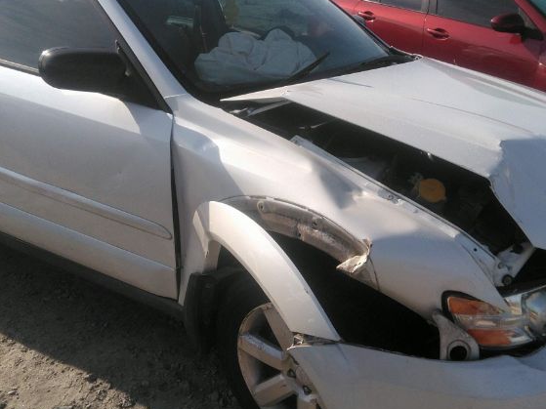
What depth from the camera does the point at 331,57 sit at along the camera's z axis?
2.73 m

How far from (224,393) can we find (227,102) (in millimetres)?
1152

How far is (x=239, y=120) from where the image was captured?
2083 mm

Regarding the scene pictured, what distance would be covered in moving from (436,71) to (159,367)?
1.82m

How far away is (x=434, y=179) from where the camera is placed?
80.0 inches

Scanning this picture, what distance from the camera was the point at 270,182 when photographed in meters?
1.88

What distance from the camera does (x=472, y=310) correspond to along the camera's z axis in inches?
62.0

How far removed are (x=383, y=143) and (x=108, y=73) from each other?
1.02m

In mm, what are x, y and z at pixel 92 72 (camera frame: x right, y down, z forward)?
(-632, -463, 2144)

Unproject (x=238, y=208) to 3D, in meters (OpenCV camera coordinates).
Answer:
(-0.11, 0.01, 1.94)

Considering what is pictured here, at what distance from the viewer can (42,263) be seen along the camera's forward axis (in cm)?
340

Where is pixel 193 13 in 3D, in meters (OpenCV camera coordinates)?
(-0.34, -0.82, 2.58)

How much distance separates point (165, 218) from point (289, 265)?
63cm

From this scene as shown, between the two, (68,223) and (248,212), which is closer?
(248,212)

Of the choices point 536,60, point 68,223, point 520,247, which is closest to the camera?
point 520,247

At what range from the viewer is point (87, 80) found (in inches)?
84.9

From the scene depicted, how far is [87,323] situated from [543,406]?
2063mm

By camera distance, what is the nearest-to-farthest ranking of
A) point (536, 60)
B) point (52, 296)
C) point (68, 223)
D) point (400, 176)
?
point (400, 176) → point (68, 223) → point (52, 296) → point (536, 60)

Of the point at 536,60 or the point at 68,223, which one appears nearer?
the point at 68,223

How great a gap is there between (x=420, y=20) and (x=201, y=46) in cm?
360

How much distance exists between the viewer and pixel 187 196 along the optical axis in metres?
2.11

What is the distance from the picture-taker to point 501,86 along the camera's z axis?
110 inches

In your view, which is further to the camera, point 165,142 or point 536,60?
point 536,60
